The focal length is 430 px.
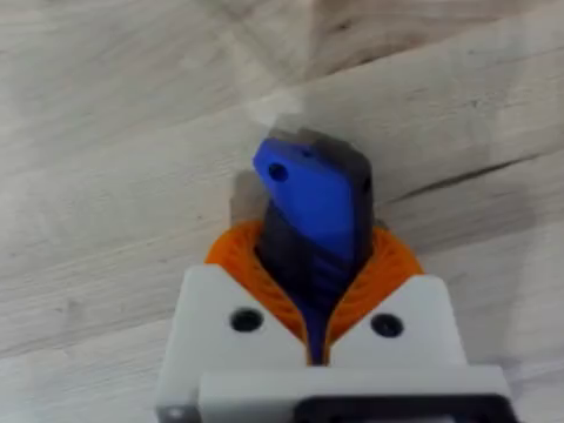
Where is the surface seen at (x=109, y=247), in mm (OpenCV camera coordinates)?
(-85, 18, 217)

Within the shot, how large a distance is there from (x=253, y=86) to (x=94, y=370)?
7.66 inches

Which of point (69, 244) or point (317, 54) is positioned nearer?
point (317, 54)

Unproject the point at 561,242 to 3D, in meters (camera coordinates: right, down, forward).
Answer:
(0.133, 0.015, 0.198)

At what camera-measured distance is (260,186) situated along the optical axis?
19.5 cm

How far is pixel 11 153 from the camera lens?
19.7 centimetres

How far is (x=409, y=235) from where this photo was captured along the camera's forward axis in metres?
0.20

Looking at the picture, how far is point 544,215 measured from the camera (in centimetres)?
19.2

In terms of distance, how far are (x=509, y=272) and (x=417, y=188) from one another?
68 mm

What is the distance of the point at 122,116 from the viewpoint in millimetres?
185

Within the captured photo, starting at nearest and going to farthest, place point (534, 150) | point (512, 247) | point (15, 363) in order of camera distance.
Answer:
1. point (534, 150)
2. point (512, 247)
3. point (15, 363)

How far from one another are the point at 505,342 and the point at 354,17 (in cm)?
18.7

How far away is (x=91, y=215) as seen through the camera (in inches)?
8.23

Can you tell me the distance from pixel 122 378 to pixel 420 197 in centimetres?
20.1

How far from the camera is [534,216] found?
7.60 inches

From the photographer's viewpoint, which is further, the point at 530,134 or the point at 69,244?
the point at 69,244

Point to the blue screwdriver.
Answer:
[315,212]

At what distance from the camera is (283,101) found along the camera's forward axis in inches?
6.95
